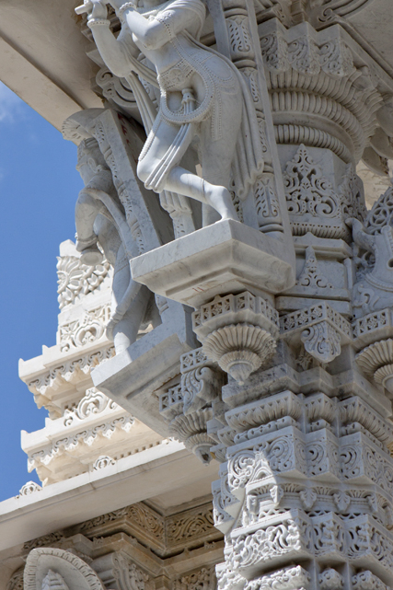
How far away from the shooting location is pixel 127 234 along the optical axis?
6563mm

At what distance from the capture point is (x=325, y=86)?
248 inches

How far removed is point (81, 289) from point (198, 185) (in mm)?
4218

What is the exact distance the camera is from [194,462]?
8104 millimetres

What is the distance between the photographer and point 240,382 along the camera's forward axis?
5.62m

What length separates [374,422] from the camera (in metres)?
5.67

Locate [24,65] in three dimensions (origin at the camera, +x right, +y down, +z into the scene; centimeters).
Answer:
(-82, -110, 733)

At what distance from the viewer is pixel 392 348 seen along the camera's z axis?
5649mm

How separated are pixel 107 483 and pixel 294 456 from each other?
292cm

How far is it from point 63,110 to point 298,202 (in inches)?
79.3

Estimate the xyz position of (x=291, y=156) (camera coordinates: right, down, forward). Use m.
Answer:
(0.38, -0.55, 6.12)

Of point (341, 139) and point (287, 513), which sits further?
point (341, 139)

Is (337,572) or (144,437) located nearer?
(337,572)

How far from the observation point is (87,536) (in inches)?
333

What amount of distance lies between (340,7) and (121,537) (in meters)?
3.35

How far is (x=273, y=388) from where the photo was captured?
5.62 m

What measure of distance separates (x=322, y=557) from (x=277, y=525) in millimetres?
189

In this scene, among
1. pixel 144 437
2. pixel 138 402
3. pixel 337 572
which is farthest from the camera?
pixel 144 437

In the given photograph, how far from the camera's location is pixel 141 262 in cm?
565

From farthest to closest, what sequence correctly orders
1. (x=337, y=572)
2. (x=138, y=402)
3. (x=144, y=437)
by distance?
1. (x=144, y=437)
2. (x=138, y=402)
3. (x=337, y=572)

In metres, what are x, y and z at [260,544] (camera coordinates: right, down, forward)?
(0.22, 0.86, 5.31)

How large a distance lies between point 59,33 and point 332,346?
2.36 m
